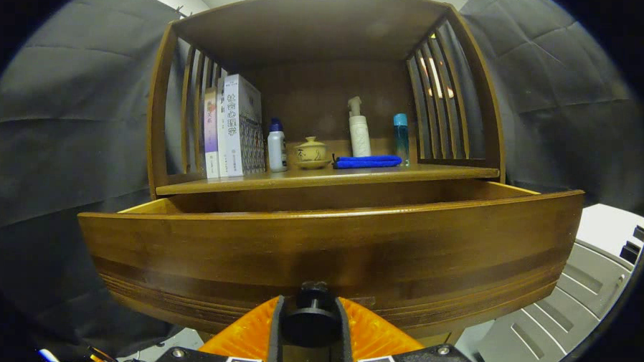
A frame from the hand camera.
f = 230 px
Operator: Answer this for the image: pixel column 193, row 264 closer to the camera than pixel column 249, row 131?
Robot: yes
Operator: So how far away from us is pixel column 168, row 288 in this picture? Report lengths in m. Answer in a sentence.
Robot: It's roughly 0.150 metres from the lens.
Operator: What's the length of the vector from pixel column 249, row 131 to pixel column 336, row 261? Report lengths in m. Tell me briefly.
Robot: Around 0.434 metres.
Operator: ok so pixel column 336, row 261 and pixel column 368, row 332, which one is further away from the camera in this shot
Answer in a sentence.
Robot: Pixel column 336, row 261 is further.
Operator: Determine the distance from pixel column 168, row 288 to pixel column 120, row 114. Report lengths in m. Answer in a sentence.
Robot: That's roughly 0.961 metres.
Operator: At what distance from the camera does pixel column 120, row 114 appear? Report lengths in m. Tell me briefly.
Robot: 0.656 metres.
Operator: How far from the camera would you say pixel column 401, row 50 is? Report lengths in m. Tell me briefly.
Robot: About 0.533 metres.
